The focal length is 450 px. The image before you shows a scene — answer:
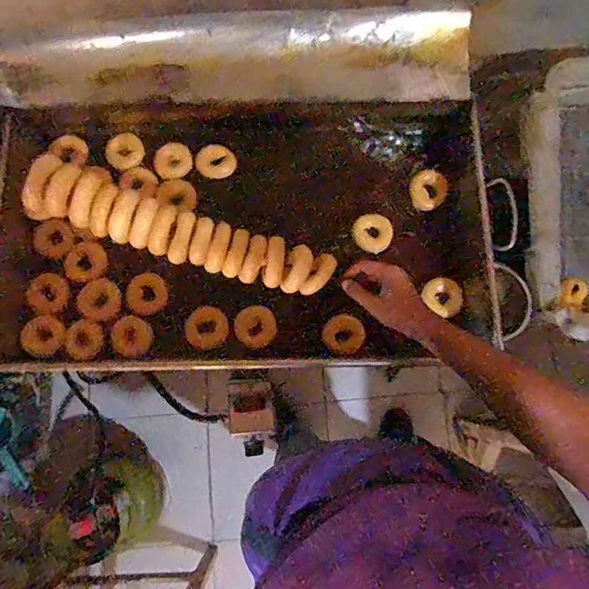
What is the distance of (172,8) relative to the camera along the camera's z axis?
2.427 ft

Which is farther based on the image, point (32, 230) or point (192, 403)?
point (192, 403)

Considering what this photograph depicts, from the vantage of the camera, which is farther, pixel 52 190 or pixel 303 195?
pixel 303 195

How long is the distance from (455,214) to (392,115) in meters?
0.224

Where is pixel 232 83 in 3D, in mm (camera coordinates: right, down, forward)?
(-117, -399, 834)

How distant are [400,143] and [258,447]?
2.184 feet

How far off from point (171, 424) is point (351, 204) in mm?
1025

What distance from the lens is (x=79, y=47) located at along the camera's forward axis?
0.767 metres

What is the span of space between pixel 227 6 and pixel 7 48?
384mm

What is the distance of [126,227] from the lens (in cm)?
64.2

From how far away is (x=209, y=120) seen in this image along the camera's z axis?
2.861ft

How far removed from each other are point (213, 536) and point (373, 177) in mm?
1241

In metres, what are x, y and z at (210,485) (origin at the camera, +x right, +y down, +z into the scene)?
(-0.282, 0.635, 1.529)

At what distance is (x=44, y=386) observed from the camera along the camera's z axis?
1.369 metres

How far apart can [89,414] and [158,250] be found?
102.7cm

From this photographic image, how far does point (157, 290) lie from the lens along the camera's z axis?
86.9cm

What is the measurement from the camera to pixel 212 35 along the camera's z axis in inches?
30.54

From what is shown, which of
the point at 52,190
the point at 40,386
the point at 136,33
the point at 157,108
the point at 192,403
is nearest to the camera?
the point at 52,190

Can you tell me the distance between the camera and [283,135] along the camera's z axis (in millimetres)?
892

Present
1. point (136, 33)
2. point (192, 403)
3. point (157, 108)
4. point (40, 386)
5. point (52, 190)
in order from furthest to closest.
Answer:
1. point (40, 386)
2. point (192, 403)
3. point (157, 108)
4. point (136, 33)
5. point (52, 190)

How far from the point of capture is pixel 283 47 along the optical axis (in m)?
0.791

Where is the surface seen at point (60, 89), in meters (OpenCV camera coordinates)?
(-0.425, -0.373, 0.791)

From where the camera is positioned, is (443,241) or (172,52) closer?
(172,52)
